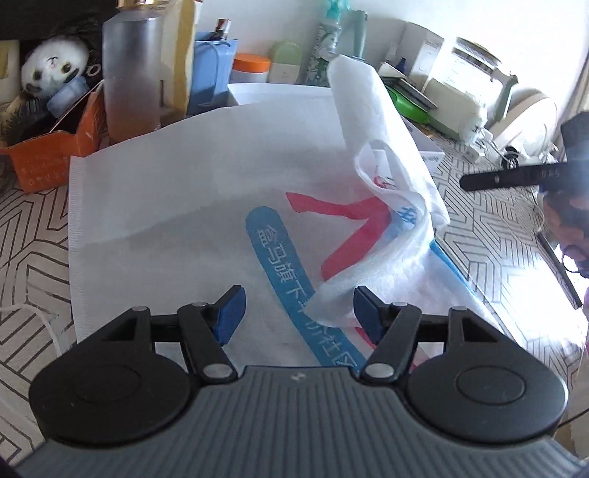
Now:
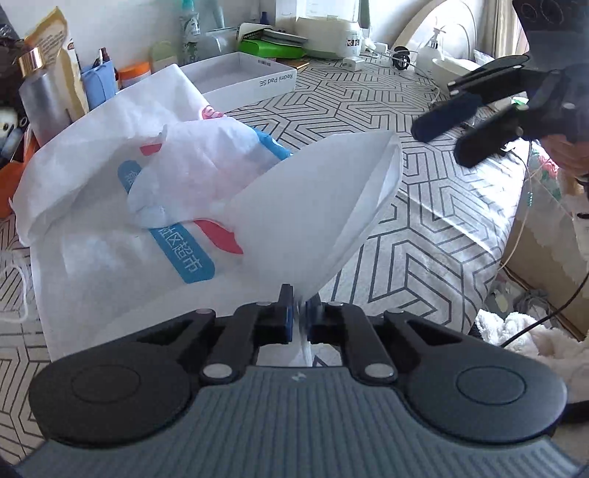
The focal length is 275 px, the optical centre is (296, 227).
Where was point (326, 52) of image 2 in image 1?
[450, 129]
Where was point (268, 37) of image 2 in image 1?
[403, 90]
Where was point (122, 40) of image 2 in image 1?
[247, 21]
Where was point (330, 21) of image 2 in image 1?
[466, 98]
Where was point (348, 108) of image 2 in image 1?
[481, 221]
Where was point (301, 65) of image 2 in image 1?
[427, 136]
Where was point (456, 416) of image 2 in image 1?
on the gripper
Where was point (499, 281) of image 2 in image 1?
hidden
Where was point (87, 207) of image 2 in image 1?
[169, 263]
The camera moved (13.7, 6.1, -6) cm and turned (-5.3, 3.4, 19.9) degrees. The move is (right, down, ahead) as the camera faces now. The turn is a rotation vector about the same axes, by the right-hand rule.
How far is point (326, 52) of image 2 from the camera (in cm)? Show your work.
Match in image 1: (450, 129)
Lens distortion: too large to triangulate
Depth by eye: about 56.0 cm
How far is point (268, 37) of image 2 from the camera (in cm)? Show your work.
Match in image 1: (403, 90)
Lens distortion: too large to triangulate
Depth by eye: about 50.6 cm
